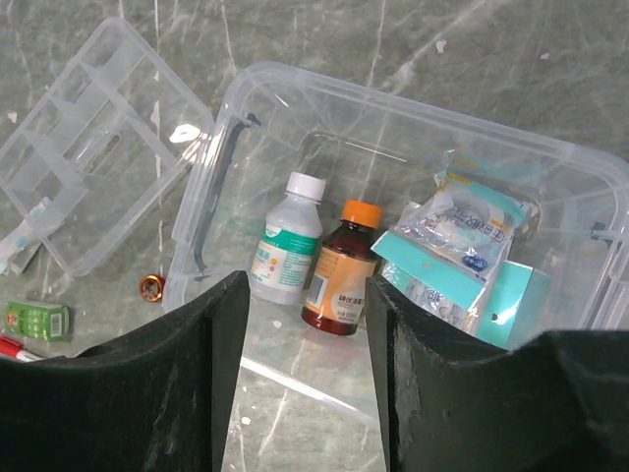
Question: In a y-up frame laid over the photo, is the y component of the offset vector from the white green-labelled bottle at (287, 246) toward the green packet at (37, 320) negative or positive?
Answer: Negative.

Question: For someone facing the camera, would it be right to tell them the green packet at (37, 320) is on their right compared to the white green-labelled bottle at (287, 246)?
Answer: Yes.

Question: Looking through the camera, which side of the green packet at (37, 320) does the brown orange-capped bottle at (335, 300) not sit on, left or right?
Answer: Left.

